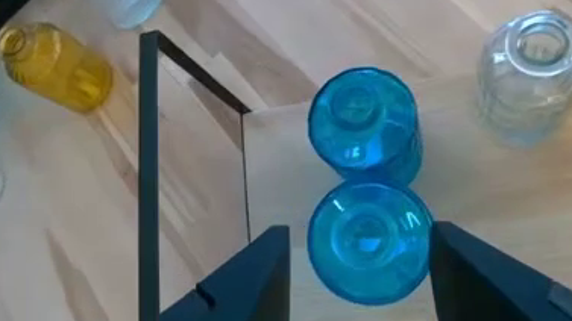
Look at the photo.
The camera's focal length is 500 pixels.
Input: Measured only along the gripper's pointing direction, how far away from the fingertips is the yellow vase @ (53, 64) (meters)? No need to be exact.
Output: 0.33 m
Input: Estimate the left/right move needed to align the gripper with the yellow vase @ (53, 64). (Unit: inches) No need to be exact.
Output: 9 in left
